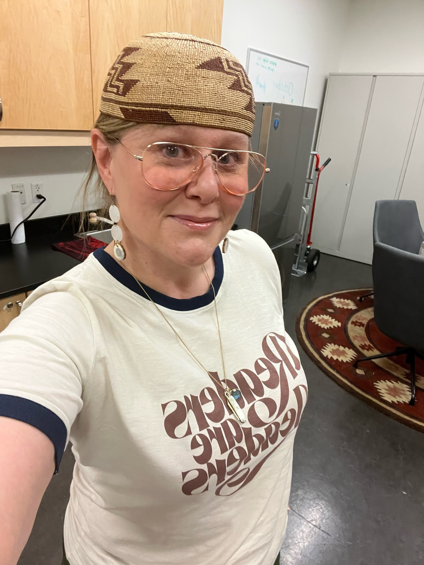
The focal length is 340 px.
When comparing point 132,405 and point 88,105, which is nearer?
point 132,405

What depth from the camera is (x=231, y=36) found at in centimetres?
278

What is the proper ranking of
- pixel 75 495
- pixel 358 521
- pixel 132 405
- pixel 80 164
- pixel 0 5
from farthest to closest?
pixel 80 164, pixel 358 521, pixel 0 5, pixel 75 495, pixel 132 405

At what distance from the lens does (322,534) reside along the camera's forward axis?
150cm

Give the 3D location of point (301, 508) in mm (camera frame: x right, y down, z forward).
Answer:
(414, 1048, 1589)

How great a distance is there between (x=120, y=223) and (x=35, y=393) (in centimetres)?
34

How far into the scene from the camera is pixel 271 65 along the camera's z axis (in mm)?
3258

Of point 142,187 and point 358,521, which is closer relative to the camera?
point 142,187

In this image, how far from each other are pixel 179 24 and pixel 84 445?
6.72ft

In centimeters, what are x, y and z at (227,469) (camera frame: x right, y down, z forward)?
(3, 34, 63)

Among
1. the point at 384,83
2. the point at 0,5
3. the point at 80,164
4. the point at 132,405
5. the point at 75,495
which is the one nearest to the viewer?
the point at 132,405

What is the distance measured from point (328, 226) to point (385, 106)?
4.81 ft

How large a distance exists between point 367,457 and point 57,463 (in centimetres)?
187

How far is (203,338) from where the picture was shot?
68cm

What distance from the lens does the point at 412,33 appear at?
3.71 metres

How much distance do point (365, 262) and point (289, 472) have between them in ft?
13.2

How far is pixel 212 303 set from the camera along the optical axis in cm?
74

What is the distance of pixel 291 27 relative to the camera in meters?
3.35

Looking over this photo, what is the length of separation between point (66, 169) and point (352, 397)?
2.34 meters

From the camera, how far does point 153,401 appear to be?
57cm

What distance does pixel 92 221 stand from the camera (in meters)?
0.94

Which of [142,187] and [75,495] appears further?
[75,495]

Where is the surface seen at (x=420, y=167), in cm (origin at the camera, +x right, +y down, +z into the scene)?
(230, -126, 379)
